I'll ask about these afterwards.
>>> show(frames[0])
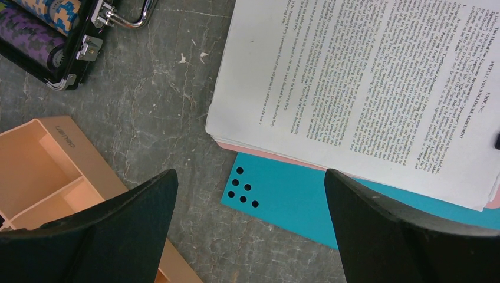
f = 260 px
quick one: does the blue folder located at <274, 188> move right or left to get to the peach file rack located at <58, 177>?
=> left
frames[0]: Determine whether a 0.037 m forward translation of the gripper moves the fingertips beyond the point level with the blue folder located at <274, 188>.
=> no
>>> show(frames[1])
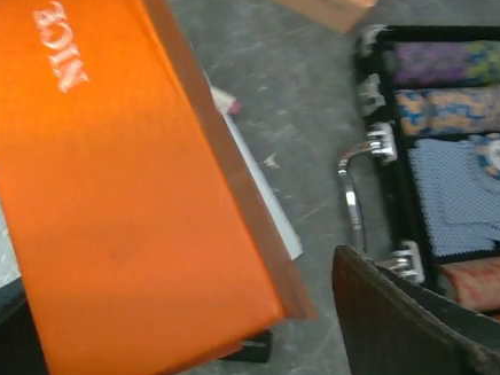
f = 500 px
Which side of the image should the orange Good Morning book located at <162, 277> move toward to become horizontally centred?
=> right
